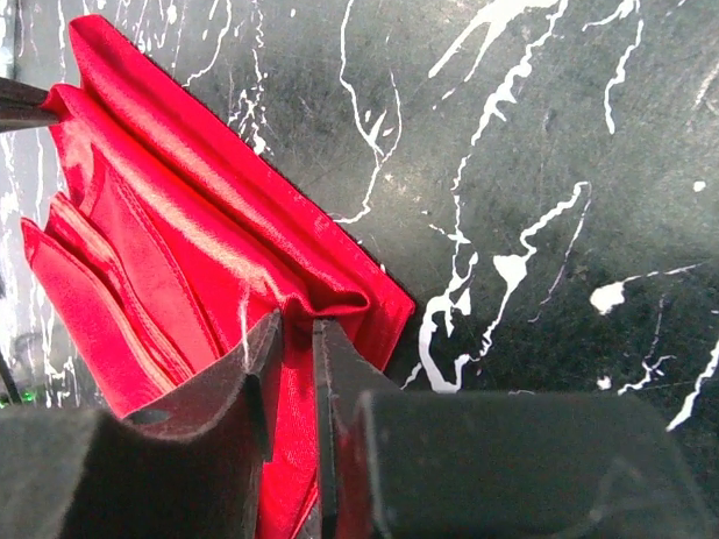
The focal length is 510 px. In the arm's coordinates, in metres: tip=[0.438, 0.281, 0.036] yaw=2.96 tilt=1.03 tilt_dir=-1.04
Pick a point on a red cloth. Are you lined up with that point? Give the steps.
Red cloth: at (184, 236)
Spot straight below the gripper: (301, 322)
Offset right in the image ≈ -0.069 m
Offset up in the image ≈ 0.021 m
Image right, in the arm's axes = (cos(yaw), sin(yaw)) = (cos(2.96), sin(2.96)) = (-0.984, 0.181)
Image up, in the arm's axes = (-sin(yaw), cos(yaw)) = (-0.181, -0.984)
Move = offset right * image right + offset up * image up = -0.069 * (-0.984, 0.181) + 0.021 * (-0.181, -0.984) = (0.064, -0.033) m
Goal = tip + move = (0.438, 0.281) + (0.064, -0.033) = (0.502, 0.248) m
Distance to move = sqrt(0.064^2 + (-0.033)^2) = 0.072 m
Lined up (within 0.02 m)? 0.072 >= 0.02, so no
